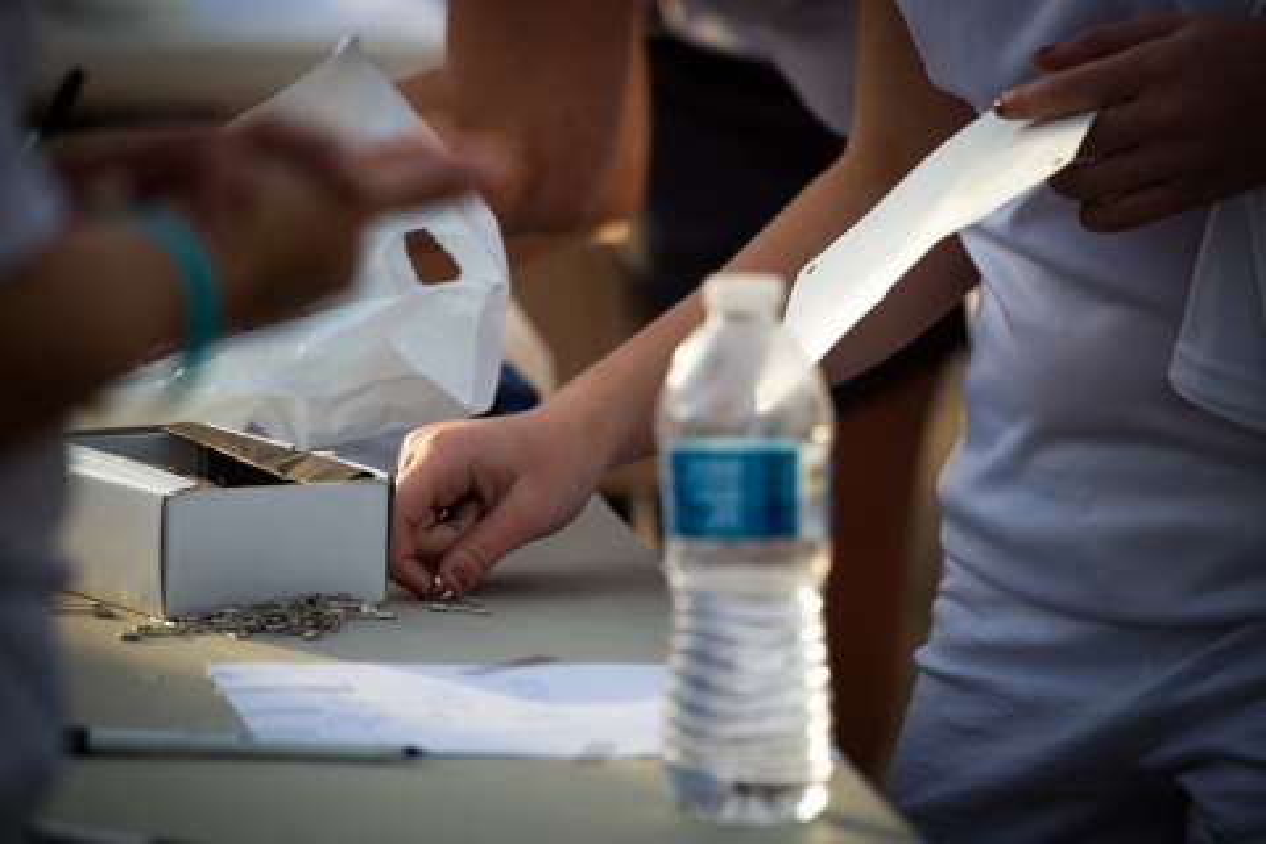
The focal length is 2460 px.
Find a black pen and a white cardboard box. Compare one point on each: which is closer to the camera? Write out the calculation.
Black pen: pixel (225, 745), depth ≈ 95.8 cm
White cardboard box: pixel (220, 520), depth ≈ 116.5 cm
Depths: 95.8 < 116.5
Answer: black pen
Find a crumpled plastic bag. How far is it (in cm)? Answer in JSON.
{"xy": [360, 328], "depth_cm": 141.9}
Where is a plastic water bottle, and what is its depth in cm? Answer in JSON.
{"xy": [747, 560], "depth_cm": 93.2}
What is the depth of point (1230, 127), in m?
1.062
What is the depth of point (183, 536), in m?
1.155
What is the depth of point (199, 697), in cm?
103.5
